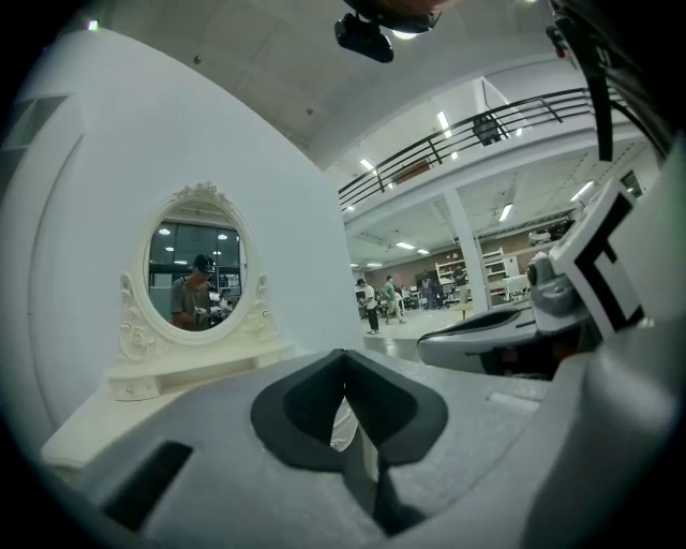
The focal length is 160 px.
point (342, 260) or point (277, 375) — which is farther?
point (342, 260)

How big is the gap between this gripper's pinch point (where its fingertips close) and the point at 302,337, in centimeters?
82.8

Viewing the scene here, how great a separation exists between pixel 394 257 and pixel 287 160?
5.00m

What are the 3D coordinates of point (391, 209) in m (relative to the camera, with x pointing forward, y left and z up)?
(3.030, -0.960, 1.226)

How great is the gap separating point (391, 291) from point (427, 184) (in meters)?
3.55

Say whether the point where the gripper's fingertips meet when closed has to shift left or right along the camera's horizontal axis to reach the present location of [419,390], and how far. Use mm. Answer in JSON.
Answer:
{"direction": "right", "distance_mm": 25}

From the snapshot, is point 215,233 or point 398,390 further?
point 215,233

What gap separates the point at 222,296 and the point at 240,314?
0.397 feet

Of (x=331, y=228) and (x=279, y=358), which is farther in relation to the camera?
(x=331, y=228)

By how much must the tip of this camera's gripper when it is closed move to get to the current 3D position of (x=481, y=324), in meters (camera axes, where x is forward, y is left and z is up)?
(0.016, -0.128, 0.001)

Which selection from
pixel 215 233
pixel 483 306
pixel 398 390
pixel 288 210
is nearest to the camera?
pixel 398 390

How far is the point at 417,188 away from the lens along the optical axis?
8.586ft

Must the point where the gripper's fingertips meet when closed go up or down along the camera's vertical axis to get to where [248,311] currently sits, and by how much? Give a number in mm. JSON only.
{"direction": "down", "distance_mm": 129}

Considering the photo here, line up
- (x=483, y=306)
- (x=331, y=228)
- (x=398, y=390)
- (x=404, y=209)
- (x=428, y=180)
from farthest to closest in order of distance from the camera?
(x=404, y=209)
(x=428, y=180)
(x=483, y=306)
(x=331, y=228)
(x=398, y=390)

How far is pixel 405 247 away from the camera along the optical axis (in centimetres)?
500.3

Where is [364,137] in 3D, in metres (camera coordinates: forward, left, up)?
(3.548, -0.568, 3.541)

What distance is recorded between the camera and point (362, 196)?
3.72 meters

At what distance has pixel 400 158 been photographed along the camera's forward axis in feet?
10.16

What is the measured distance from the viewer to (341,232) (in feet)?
4.38

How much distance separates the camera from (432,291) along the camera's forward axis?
17.771 feet

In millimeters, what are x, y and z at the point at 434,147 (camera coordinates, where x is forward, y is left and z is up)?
(2506, -1822, 2478)

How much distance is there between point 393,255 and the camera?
5.38m

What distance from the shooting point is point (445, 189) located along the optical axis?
2.30m

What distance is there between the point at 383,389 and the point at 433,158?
3810mm

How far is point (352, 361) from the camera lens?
0.10 m

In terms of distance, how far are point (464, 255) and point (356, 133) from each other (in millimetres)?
3921

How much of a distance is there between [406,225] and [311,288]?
382.1 cm
